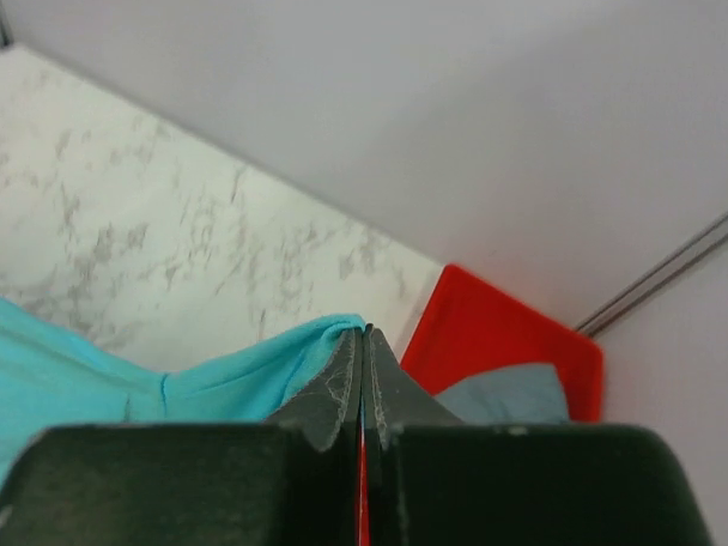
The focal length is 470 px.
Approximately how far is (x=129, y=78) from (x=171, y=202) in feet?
0.878

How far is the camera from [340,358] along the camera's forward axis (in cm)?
11.4

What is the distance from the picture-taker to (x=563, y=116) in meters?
0.602

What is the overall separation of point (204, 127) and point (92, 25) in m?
0.235

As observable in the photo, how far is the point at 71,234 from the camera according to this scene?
0.674m

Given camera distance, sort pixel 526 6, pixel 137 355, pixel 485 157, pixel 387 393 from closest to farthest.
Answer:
1. pixel 387 393
2. pixel 526 6
3. pixel 137 355
4. pixel 485 157

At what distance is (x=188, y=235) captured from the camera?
2.402 ft

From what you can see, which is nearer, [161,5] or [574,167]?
[574,167]

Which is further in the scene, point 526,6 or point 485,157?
point 485,157

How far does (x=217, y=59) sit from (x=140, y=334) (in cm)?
44.2

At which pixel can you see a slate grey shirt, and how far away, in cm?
[503,394], 68.6 cm

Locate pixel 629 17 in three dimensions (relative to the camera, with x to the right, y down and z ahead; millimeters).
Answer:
(290, -280, 505)

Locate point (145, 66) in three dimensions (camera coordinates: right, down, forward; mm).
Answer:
(-376, -355, 804)

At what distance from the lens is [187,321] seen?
65.0cm

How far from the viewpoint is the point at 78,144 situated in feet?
2.535

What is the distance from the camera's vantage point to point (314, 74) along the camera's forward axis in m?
0.695

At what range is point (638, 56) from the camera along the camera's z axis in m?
0.526

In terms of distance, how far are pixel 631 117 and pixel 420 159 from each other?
288mm

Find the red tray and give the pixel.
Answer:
(491, 334)
